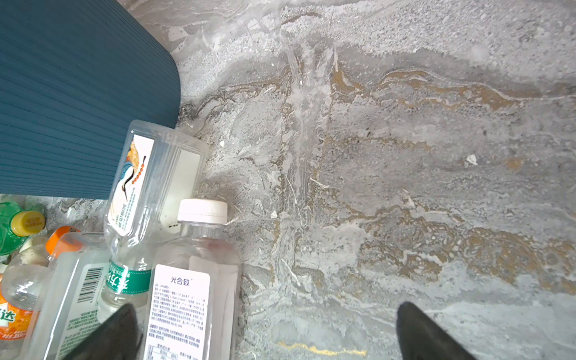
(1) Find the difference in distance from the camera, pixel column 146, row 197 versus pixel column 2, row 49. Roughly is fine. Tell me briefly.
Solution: Around 6 cm, I think.
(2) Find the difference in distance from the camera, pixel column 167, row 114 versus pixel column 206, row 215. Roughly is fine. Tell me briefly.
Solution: Around 7 cm, I think.
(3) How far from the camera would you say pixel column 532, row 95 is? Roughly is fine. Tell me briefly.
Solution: Its depth is about 18 cm.
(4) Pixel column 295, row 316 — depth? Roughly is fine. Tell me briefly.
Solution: Maybe 20 cm.
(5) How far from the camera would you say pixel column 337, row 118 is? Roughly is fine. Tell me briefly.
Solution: That's 22 cm.
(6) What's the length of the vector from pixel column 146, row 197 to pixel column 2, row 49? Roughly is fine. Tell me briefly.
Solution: My estimate is 12 cm.
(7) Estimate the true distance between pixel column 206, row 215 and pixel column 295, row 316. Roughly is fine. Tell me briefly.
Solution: I'd say 10 cm.
